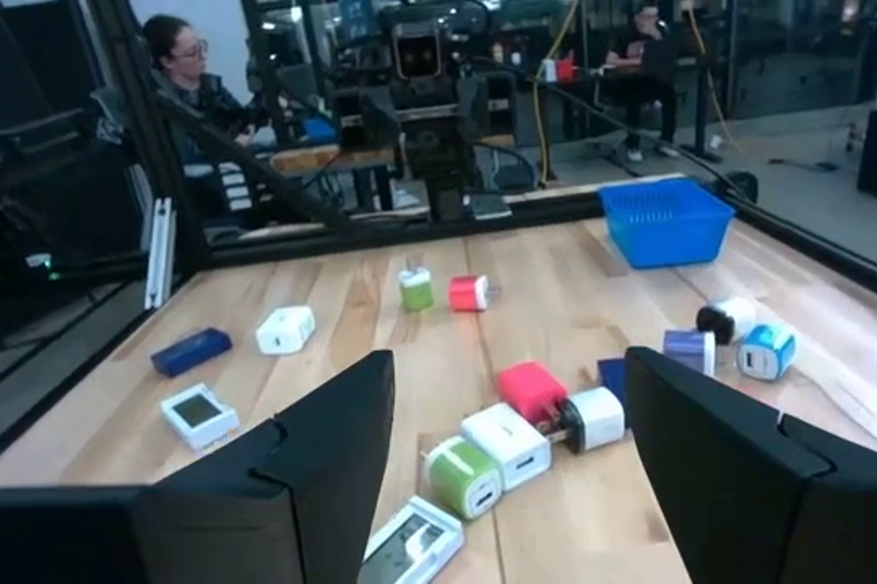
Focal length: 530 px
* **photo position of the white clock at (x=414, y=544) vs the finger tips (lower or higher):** Lower
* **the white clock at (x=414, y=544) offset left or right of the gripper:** Left by 40 millimetres
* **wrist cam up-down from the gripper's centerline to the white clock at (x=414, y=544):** Down by 164 millimetres
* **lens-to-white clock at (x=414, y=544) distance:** 271 millimetres
